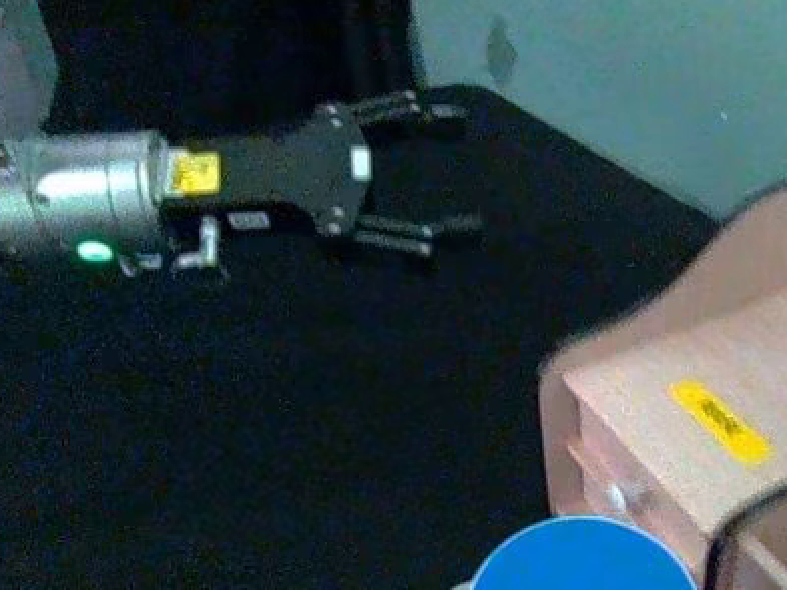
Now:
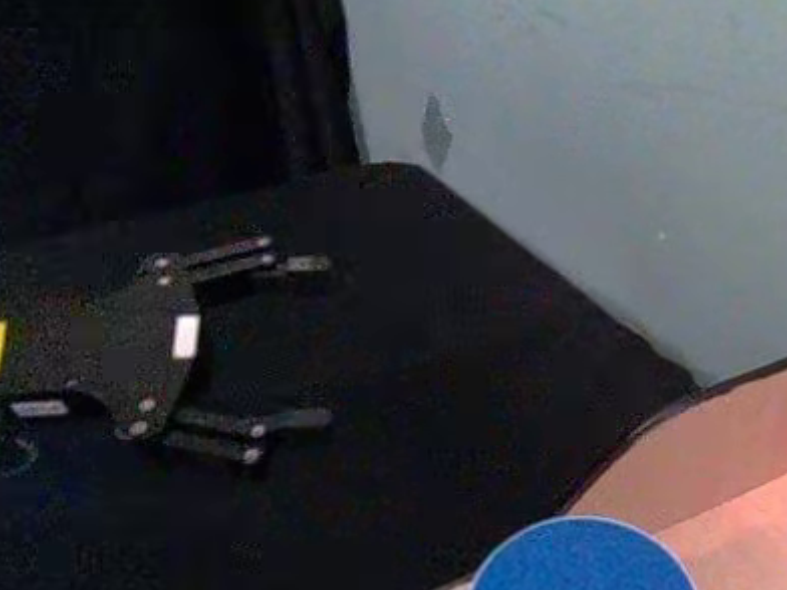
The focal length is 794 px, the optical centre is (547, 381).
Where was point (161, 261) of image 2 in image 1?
[331, 108]
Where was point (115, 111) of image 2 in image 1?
[204, 42]
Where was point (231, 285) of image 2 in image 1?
[388, 130]
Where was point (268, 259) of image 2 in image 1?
[415, 109]
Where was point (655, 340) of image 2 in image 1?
[715, 215]
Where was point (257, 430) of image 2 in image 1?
[426, 232]
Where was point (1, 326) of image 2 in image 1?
[214, 155]
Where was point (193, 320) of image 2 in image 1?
[365, 151]
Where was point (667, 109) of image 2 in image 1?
out of view
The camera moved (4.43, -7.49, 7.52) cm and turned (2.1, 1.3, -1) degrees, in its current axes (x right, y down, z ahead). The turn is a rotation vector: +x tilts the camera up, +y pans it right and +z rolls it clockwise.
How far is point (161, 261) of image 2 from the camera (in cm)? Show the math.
In image 1: (331, 108)
Lens distortion: small
Corrected for the turn = (331, 108) rotated by (-2.1, -1.3, 1) degrees = (319, 135)
Disparity in x = 319 − 161 = 158 px
Pixels from centre = 319 − 547 = -228 px
Depth = (focal length × move right − pixels from centre × move ahead) ÷ disparity = (794 × 4.43 − (-228) × 7.52) ÷ 158 = (3517.42 − (-1714.56)) ÷ 158 = 5231.98 ÷ 158 = 33.1 cm
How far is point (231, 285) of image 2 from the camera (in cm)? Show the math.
In image 1: (388, 130)
Lens distortion: small
Corrected for the turn = (388, 130) rotated by (-2.1, -1.3, 1) degrees = (375, 158)
Disparity in x = 375 − 231 = 144 px
Pixels from centre = 375 − 547 = -172 px
Depth = (focal length × move right − pixels from centre × move ahead) ÷ disparity = (794 × 4.43 − (-172) × 7.52) ÷ 144 = (3517.42 − (-1293.44)) ÷ 144 = 4810.86 ÷ 144 = 33.4 cm
